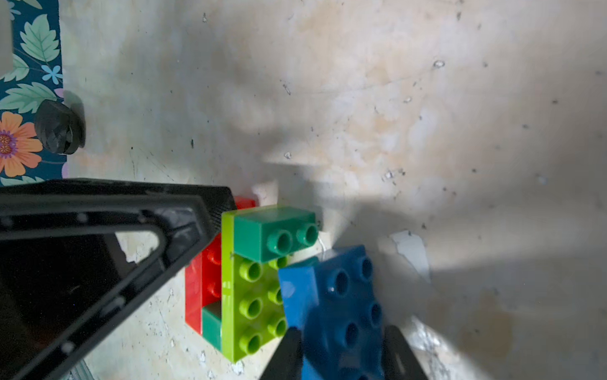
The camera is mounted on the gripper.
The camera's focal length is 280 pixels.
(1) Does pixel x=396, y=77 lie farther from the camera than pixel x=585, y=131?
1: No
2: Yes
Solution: 2: Yes
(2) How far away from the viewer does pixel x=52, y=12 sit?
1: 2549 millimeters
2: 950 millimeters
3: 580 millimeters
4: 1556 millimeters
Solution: 3: 580 millimeters
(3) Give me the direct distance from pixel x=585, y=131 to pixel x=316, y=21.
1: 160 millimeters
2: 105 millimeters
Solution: 2: 105 millimeters
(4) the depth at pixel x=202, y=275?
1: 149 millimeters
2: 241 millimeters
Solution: 1: 149 millimeters
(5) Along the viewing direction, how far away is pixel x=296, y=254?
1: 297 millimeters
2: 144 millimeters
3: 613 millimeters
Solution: 2: 144 millimeters
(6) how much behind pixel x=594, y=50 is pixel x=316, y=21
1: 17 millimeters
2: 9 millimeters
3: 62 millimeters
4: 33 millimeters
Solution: 3: 62 millimeters
